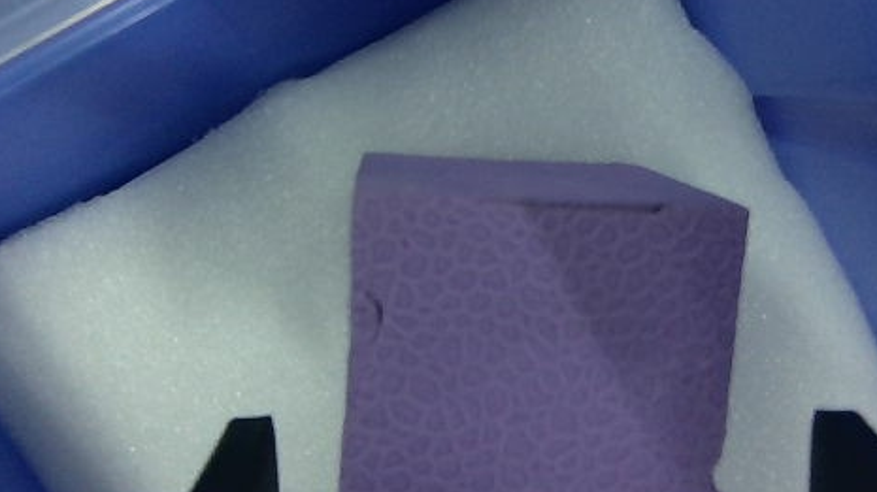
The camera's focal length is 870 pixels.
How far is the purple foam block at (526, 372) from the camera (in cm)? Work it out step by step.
True span ≈ 5.6 cm
Opposite edges: (350, 362), (728, 384)
Span in the image = sqrt((728 - 350)^2 + (384 - 362)^2) = 379 px
Depth = focal length * true span / span in the image = 870 * 5.6 / 379 = 12.9 cm
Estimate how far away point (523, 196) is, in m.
0.130
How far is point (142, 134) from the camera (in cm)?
17.6
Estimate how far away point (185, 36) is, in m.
0.156
